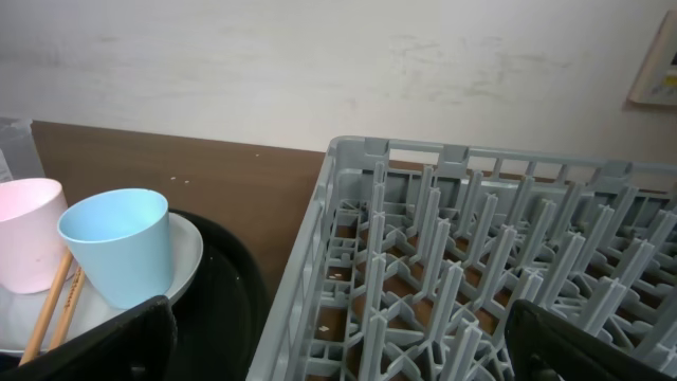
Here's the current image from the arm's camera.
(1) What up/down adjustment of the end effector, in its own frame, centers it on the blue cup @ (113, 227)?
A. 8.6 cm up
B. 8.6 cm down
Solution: B
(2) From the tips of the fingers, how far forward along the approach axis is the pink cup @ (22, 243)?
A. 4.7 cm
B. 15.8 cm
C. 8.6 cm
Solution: B
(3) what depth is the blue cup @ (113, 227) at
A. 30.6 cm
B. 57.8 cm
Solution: A
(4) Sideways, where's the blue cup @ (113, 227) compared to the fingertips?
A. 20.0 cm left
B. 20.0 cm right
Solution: A
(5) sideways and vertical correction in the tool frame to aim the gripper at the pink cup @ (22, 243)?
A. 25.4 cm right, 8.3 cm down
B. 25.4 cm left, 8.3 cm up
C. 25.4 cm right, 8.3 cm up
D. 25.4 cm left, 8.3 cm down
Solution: D
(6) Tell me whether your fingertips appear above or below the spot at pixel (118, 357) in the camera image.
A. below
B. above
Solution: B
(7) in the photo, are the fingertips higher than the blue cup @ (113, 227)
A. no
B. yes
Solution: A
